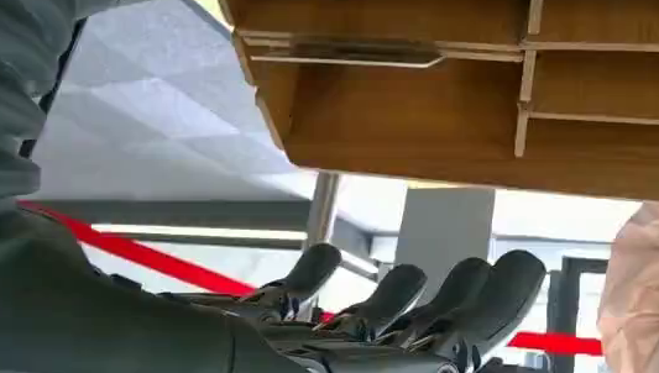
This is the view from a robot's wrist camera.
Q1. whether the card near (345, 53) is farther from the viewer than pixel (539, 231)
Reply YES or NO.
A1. NO

